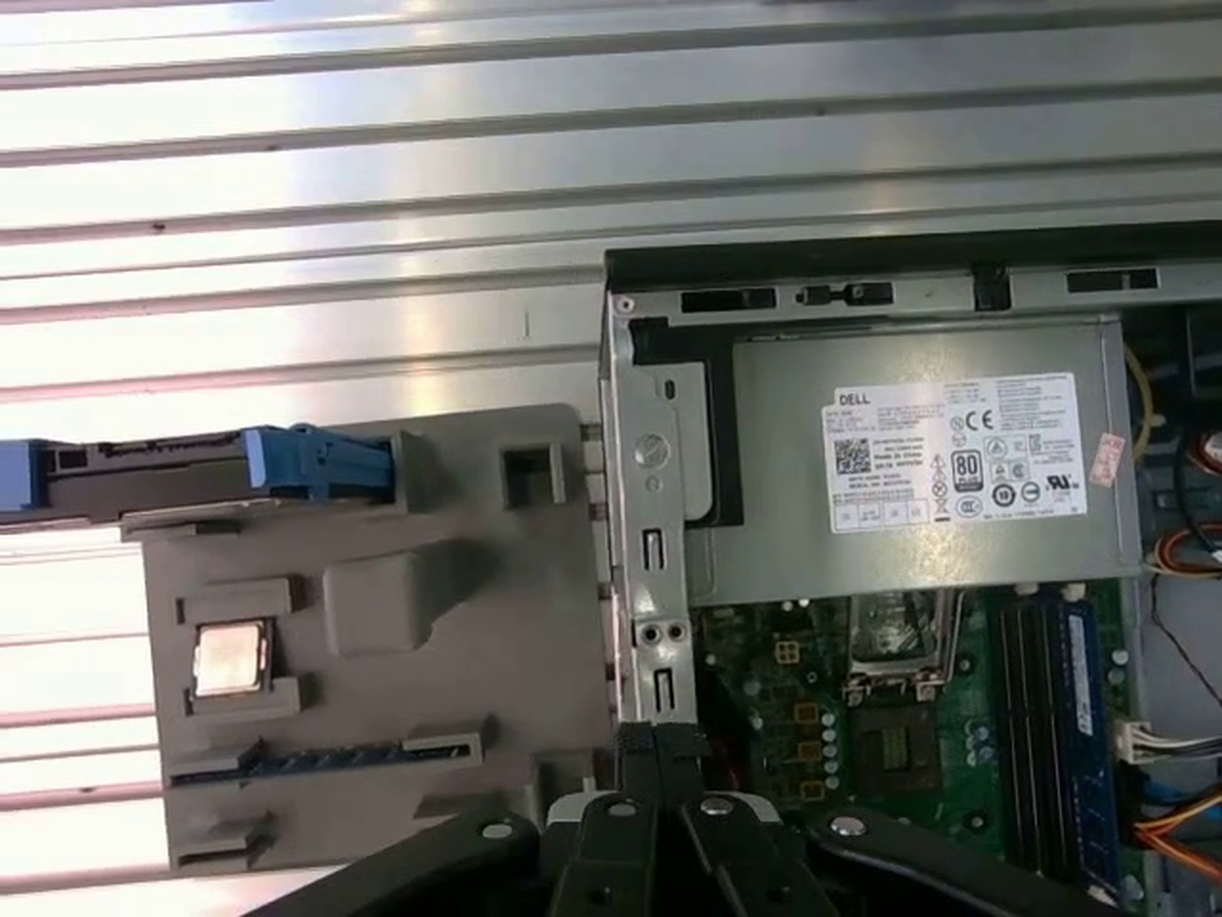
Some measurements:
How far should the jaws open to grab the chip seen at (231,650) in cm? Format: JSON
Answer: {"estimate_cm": 3.3}
